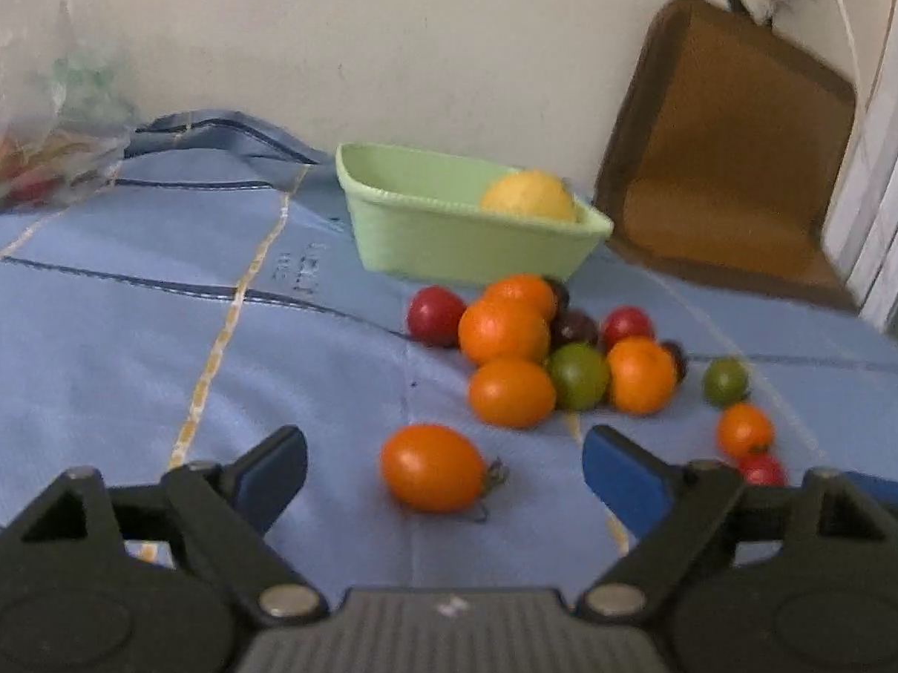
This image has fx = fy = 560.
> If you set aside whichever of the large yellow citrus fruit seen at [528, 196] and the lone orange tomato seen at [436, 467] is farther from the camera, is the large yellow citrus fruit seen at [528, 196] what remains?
no
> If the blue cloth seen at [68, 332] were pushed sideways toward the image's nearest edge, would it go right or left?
left
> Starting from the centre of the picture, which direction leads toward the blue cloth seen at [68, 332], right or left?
left
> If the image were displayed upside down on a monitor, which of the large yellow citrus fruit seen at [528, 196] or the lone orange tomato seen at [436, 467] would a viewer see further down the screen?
the large yellow citrus fruit
